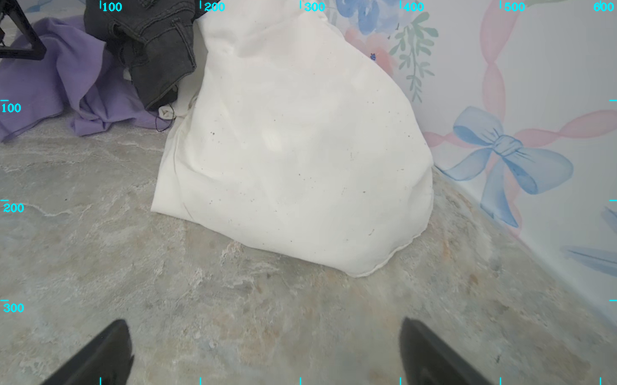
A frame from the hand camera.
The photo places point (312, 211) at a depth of 34 centimeters.
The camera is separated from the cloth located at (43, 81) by 30 centimeters.
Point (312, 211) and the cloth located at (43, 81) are 36 centimeters apart.
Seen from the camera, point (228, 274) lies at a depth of 30 centimeters.
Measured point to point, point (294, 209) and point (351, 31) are 36 centimeters apart.
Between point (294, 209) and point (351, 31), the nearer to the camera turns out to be point (294, 209).
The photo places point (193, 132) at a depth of 34 centimeters.
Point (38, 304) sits 24 centimeters from the camera.
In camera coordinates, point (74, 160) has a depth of 31 centimeters.
